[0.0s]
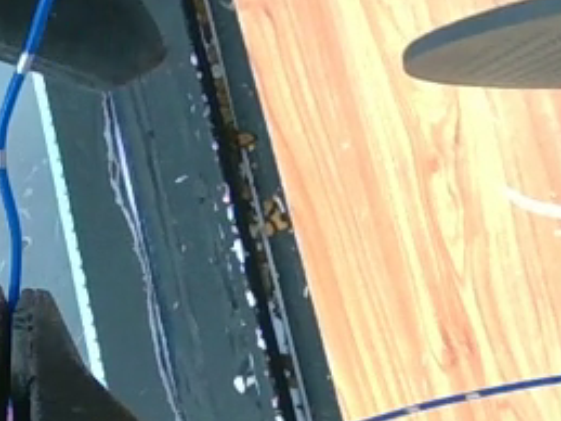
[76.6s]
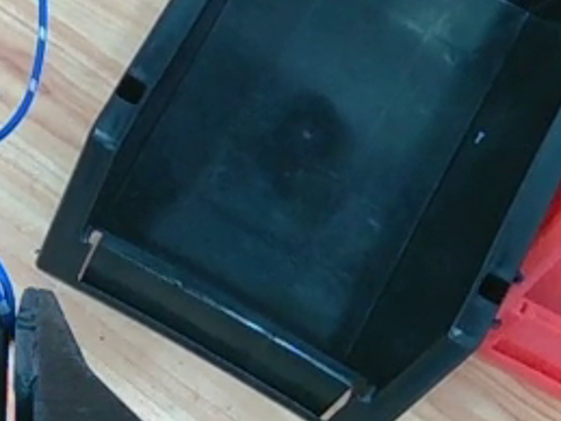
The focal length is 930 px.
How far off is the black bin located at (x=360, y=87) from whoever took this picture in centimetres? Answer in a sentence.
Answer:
Its depth is about 35.3 centimeters.
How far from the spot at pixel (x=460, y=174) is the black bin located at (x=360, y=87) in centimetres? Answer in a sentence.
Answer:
It's about 4.7 centimeters.
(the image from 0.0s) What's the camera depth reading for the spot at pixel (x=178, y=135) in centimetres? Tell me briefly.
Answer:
Somewhere near 47.6 centimeters.
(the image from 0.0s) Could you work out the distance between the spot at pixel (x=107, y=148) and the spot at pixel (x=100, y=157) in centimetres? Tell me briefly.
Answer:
approx 0.9 centimeters
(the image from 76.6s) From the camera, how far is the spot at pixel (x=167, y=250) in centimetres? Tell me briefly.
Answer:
Close to 33.3 centimeters.
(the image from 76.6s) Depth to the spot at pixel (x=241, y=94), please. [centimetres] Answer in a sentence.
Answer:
I'd say 34.5 centimeters.
